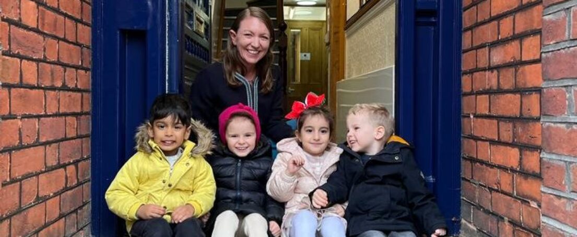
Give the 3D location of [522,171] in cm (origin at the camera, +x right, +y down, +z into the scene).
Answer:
(86, 19, 193)

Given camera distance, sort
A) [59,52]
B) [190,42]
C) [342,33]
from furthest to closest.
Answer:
1. [342,33]
2. [190,42]
3. [59,52]

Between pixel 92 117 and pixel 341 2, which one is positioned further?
pixel 341 2

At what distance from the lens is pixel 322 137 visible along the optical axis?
2357 mm

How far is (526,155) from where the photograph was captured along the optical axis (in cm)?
190

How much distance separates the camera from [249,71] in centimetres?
269

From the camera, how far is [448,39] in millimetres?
2504

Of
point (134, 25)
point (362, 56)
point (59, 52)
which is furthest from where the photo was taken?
point (362, 56)

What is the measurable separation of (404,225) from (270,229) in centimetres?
56

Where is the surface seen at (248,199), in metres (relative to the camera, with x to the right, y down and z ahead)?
(-0.18, 0.36, 2.34)

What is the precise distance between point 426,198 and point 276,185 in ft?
2.11

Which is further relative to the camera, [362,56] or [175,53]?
[362,56]

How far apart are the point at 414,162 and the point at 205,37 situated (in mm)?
2228

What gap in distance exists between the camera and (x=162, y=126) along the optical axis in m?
2.23

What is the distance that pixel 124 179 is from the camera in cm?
218

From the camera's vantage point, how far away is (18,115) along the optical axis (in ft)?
5.70

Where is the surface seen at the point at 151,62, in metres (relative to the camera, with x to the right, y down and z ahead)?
(-0.64, -0.26, 2.44)

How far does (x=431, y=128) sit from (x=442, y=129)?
0.26 feet

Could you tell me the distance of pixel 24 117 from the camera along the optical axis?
1779 mm

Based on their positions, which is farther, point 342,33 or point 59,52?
point 342,33

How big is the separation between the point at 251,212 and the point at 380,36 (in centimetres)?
159

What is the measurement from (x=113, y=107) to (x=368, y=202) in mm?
1233

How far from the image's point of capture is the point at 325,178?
238 cm
